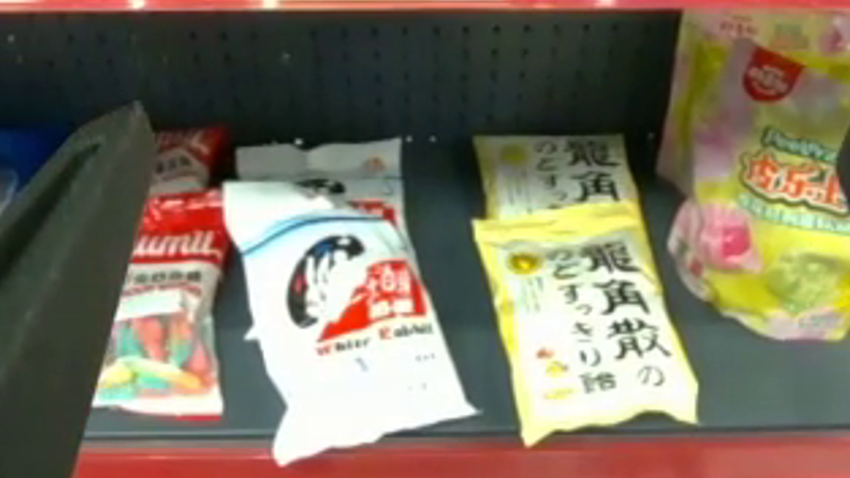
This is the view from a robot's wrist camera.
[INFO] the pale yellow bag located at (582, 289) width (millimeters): 114
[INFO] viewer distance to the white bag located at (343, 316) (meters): 0.584
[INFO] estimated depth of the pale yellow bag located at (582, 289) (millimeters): 628
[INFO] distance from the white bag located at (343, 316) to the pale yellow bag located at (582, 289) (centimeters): 16.8
